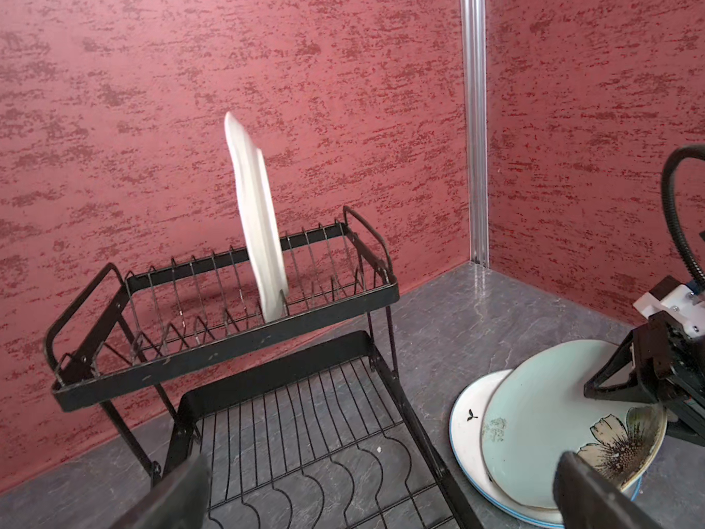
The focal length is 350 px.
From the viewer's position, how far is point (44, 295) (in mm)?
506

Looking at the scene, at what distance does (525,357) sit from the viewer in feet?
1.740

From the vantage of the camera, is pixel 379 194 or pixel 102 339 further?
pixel 379 194

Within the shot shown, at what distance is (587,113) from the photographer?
57.1cm

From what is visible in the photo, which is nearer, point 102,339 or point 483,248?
point 102,339

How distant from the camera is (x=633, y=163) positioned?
1.749ft

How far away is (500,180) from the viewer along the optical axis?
0.777m

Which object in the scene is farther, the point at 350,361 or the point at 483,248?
the point at 483,248

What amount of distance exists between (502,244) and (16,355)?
0.896 meters

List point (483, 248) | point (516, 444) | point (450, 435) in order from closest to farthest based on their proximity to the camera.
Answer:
point (516, 444) → point (450, 435) → point (483, 248)

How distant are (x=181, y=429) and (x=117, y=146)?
1.172 ft

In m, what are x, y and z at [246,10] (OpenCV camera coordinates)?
(-0.146, -0.336, 0.520)

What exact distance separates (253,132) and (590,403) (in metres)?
0.567

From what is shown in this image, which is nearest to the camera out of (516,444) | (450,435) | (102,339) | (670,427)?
(670,427)

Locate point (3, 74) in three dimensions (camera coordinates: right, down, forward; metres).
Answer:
(-0.387, -0.197, 0.432)

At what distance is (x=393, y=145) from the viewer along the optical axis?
2.291 feet

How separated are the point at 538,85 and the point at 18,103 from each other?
0.770m

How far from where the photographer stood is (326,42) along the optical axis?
0.585m

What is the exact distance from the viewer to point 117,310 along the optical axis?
38.4cm

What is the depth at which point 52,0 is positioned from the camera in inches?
17.03

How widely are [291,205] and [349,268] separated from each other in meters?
0.176

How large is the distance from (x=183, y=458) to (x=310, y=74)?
0.553 m

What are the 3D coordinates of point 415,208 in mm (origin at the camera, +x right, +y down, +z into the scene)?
(143, -114, 767)
